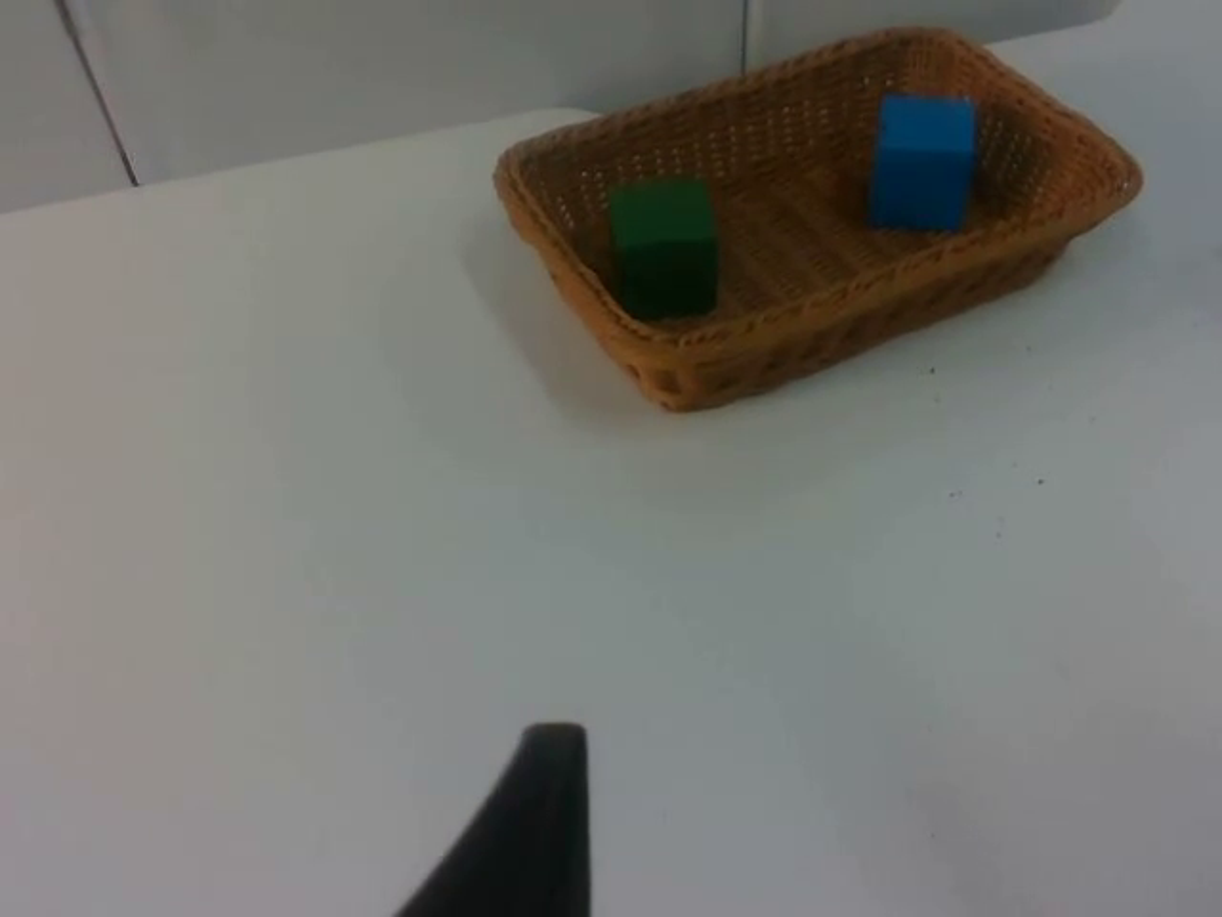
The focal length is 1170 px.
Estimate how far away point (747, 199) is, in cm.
67.2
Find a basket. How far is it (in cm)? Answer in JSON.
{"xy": [791, 134], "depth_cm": 67.9}
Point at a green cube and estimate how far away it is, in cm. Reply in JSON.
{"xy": [663, 228], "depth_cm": 57.0}
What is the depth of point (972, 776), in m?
0.440
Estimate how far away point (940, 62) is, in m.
0.677
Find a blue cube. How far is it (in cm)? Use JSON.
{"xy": [927, 134], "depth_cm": 61.5}
